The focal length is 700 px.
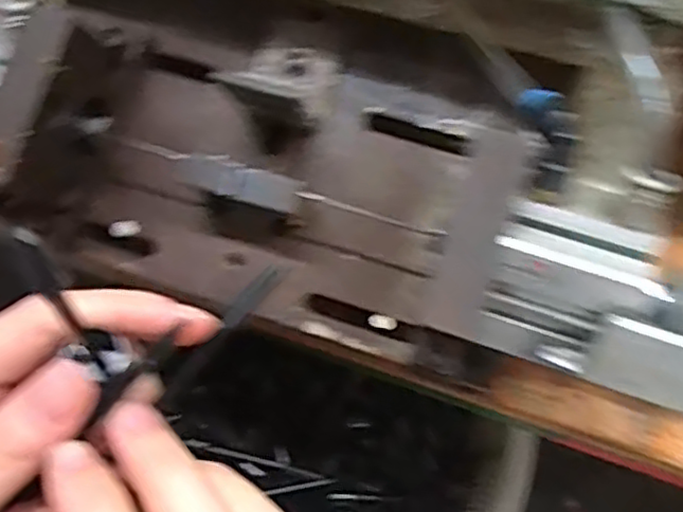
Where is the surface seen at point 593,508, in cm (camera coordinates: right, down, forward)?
(31.4, 31.1, 89.5)

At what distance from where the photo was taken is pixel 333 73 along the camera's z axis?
1.010 feet

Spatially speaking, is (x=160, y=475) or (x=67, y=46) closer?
(x=160, y=475)

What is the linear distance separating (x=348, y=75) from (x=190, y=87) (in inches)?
2.98

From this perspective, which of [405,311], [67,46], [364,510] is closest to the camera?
[67,46]

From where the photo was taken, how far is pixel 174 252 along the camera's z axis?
0.313 metres

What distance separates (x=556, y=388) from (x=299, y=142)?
158 millimetres

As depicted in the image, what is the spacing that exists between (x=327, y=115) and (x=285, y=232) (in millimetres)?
55

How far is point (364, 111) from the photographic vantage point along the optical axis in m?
0.308

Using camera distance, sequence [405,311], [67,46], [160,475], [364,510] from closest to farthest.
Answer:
[160,475], [67,46], [405,311], [364,510]

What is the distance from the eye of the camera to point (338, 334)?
0.304 m

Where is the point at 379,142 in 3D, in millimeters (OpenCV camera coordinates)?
(17, -51, 306)

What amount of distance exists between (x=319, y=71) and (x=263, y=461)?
24.4 centimetres

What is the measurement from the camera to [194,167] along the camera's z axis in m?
0.285

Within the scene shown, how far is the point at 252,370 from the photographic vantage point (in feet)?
1.478

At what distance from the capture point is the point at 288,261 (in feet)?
1.015

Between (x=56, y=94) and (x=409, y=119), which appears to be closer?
(x=56, y=94)

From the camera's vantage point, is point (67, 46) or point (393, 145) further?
point (393, 145)

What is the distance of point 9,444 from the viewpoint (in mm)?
182

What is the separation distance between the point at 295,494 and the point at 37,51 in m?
0.299

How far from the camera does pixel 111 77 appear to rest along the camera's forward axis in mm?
296

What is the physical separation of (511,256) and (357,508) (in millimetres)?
269

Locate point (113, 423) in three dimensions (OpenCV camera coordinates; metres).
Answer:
(-0.059, 0.043, 0.186)
